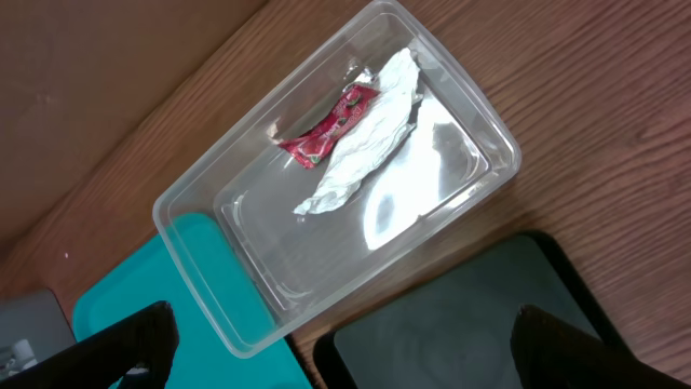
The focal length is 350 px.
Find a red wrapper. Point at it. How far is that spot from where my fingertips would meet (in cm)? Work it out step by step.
Where the fingertips would meet: pixel (341, 322), depth ≈ 9.5 cm
Red wrapper: pixel (308, 147), depth ≈ 38.8 cm
Forward = object depth − fingertip depth = 38.8 − 9.5 = 29.3 cm
Right of the fingertips ≈ -3.7 cm
Down from the fingertips ≈ -8.5 cm
Distance = √(forward² + right² + down²) = √(29.3² + (-3.7)² + (-8.5)²) = 30.7 cm
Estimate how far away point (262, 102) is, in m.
0.325
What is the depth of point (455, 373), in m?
0.369
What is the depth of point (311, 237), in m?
0.420
